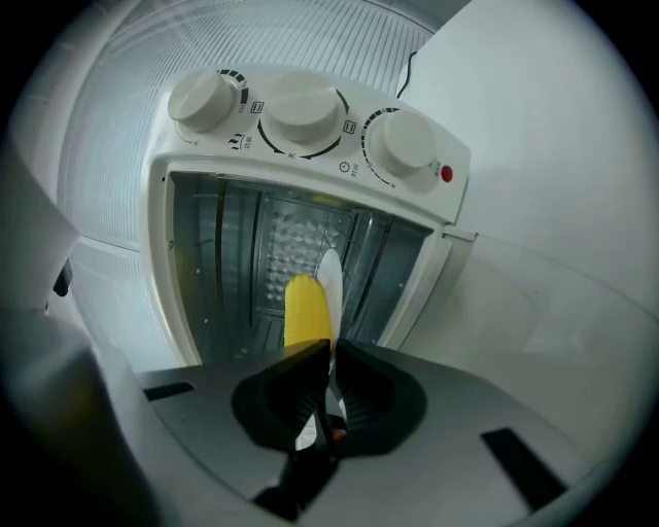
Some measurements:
Taking depth into account, what's the distance between the surface at (321, 183) and the surface at (396, 390)? Give it in cm. -> 10.6 cm
How far does the camera sit from the surface at (472, 266)? Give it in cm. -> 10.5 cm
What distance is the surface at (321, 183) from the camera at? Give it in cm. -> 8.5 cm
Does the surface at (406, 246) sit beyond the 6 cm mark from the camera? Write 1 for yes and 0 for no. -> 1
If you measured straight from the surface at (467, 239) to the surface at (377, 138) with a ruler, what would you get? Give it in cm. -> 10.8 cm
Please determine how far apart the surface at (472, 266) and the surface at (407, 321) are. Give it in cm. -> 7.8 cm
Please identify which of the surface at (407, 321) and the surface at (467, 239) is nearest the camera. -> the surface at (467, 239)
Tell me if the surface at (396, 390) is nearer to the camera than 10 cm. Write 1 for yes and 0 for no. -> 1
